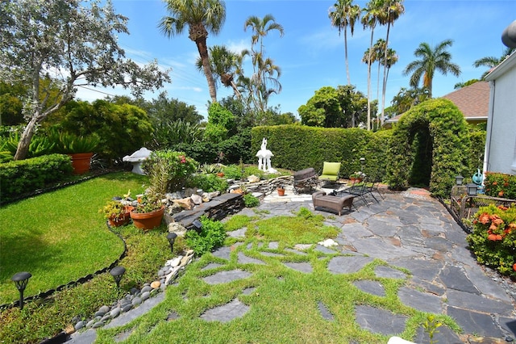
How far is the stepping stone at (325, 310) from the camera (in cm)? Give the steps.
Opposite edges: (318, 302), (331, 320)
Actual size ~ 26.6 cm
Size in pixels = sqrt((331 - 318)**2 + (320 - 302)**2) = 22 px
Focal length ~ 240 px
Depth = focal length * actual size / size in pixels = 240 * 26.6 / 22 = 290.2 cm
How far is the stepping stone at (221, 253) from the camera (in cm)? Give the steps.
Opposite edges: (211, 253), (230, 253)
Actual size ~ 34.0 cm
Size in pixels = 230 - 211 = 19 px
Depth = focal length * actual size / size in pixels = 240 * 34.0 / 19 = 429.5 cm
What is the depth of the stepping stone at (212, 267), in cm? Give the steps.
Opposite edges: (202, 268), (223, 265)
Actual size ~ 36.1 cm
Size in pixels = sqrt((223 - 202)**2 + (268 - 265)**2) = 21 px
Depth = focal length * actual size / size in pixels = 240 * 36.1 / 21 = 412.6 cm
